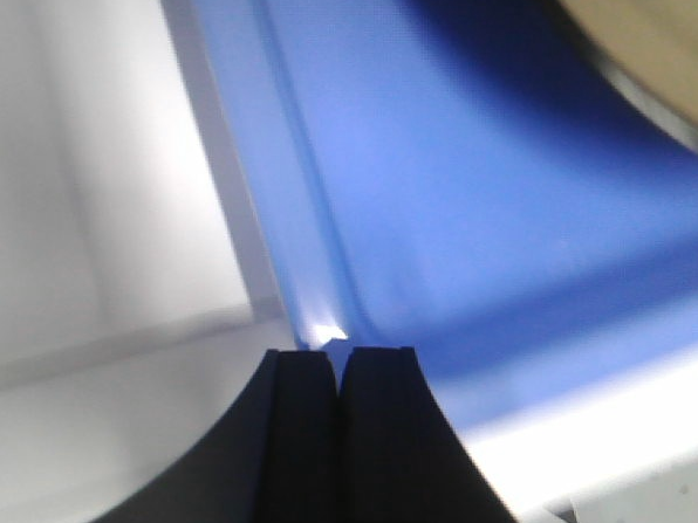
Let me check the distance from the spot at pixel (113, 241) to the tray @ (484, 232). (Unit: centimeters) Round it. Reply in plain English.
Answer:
Estimated: 11 centimetres.
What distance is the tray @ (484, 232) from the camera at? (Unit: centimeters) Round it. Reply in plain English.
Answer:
Estimated at 18 centimetres.
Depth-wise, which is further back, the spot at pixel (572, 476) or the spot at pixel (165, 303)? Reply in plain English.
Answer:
Probably the spot at pixel (572, 476).
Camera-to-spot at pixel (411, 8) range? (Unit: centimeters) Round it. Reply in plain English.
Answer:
That's 18 centimetres.
